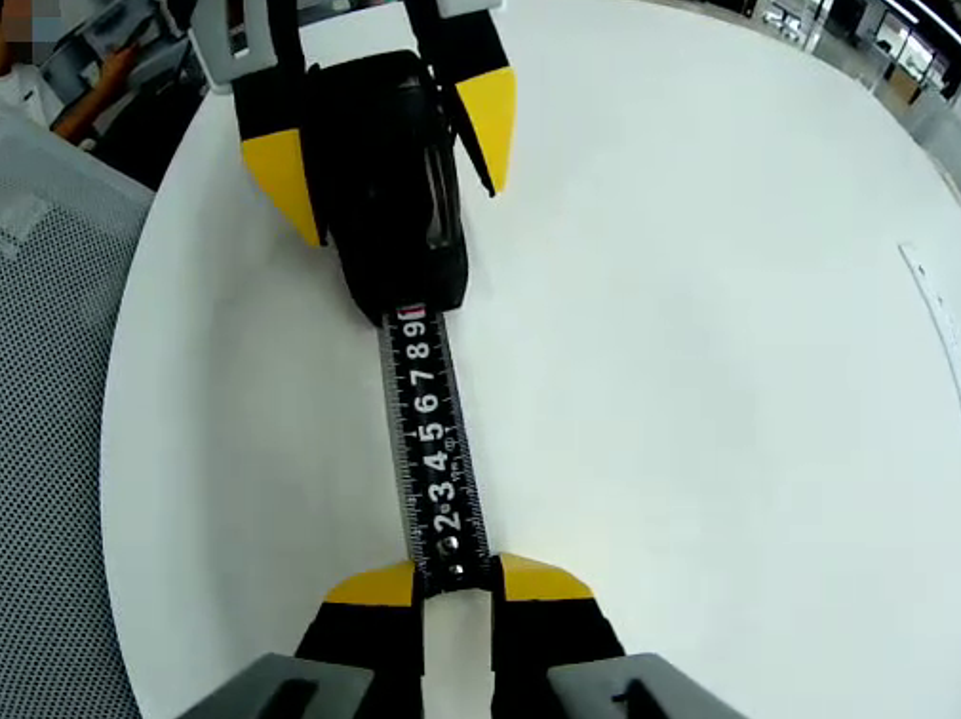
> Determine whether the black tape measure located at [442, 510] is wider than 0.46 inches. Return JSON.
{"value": true}
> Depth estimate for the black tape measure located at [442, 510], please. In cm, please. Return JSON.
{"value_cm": 12.0}
